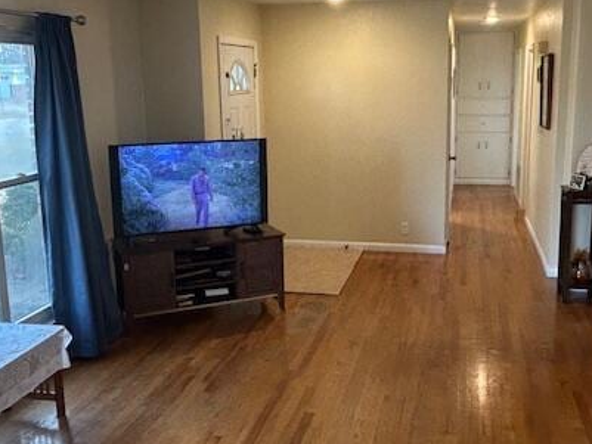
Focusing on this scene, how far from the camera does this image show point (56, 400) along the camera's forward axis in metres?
3.38

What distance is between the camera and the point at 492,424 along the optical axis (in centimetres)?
317

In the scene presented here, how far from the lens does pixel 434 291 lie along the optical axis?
5.16 m

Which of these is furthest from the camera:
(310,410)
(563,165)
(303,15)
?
(303,15)

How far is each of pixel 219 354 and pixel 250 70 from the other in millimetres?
2756

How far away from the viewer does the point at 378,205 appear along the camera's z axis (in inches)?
247

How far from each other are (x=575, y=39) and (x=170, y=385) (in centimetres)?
379

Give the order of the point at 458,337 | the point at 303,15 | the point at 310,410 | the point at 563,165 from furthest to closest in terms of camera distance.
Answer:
1. the point at 303,15
2. the point at 563,165
3. the point at 458,337
4. the point at 310,410

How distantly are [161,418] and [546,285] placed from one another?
3330mm

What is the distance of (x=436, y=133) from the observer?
5.93m

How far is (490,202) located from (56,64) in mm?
6338

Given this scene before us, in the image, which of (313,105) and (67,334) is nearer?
(67,334)

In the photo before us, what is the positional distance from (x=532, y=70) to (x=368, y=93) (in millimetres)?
2505

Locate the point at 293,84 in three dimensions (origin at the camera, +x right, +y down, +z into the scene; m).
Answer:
(-0.02, -1.32, 6.19)

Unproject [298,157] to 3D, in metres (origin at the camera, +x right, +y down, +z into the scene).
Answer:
(0.03, -0.64, 6.35)

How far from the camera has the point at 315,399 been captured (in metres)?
3.49

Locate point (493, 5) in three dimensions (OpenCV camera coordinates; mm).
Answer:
(1893, -2075, 6068)

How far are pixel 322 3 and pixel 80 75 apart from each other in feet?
8.50

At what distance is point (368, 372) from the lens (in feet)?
12.4

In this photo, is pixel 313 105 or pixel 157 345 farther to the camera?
pixel 313 105

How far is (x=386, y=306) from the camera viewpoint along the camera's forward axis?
16.0 ft

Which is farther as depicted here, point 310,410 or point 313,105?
point 313,105

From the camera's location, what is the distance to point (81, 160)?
386cm
